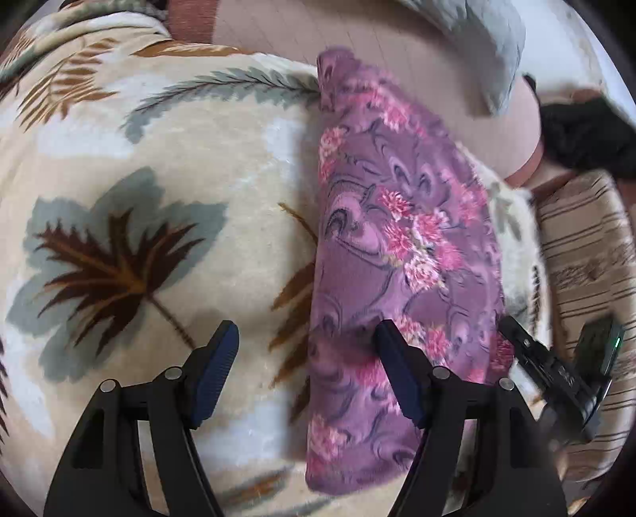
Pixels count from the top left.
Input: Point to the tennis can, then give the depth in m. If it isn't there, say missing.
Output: missing
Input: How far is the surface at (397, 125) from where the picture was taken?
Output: 0.149 meters.
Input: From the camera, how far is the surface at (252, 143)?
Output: 0.157 meters.
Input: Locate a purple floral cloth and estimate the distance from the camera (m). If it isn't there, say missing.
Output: (397, 238), 0.126 meters
